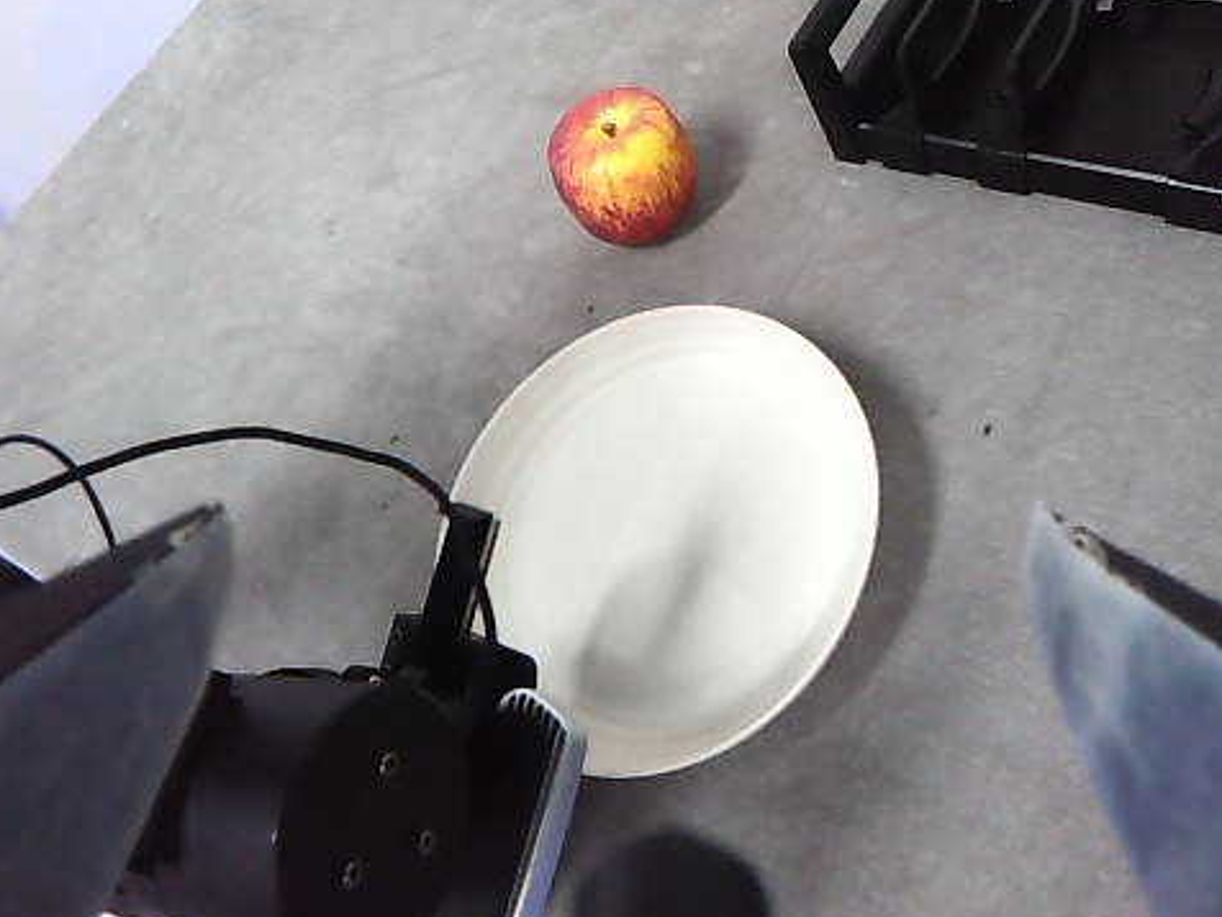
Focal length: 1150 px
Quick one: is the apple under 3 centimetres wide?
No
